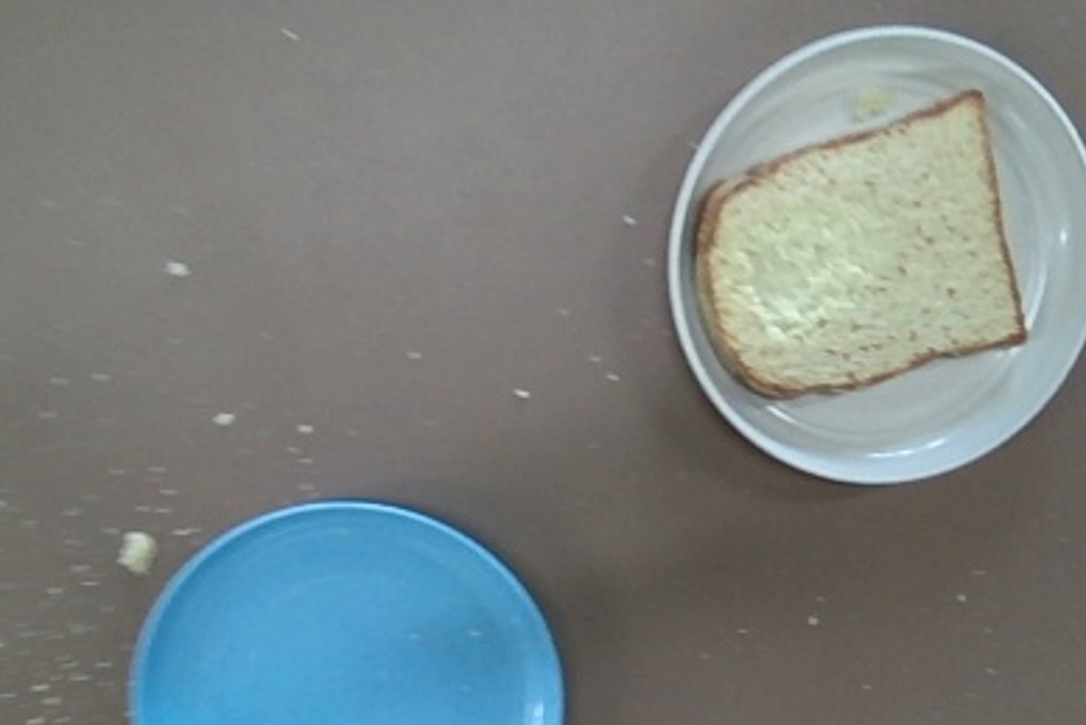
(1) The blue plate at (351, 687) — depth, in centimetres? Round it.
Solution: 52cm
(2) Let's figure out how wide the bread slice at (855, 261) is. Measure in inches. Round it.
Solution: 5in
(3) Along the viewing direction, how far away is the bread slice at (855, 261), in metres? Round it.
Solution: 0.48m
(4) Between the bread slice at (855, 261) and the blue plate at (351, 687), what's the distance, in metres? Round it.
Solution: 0.30m
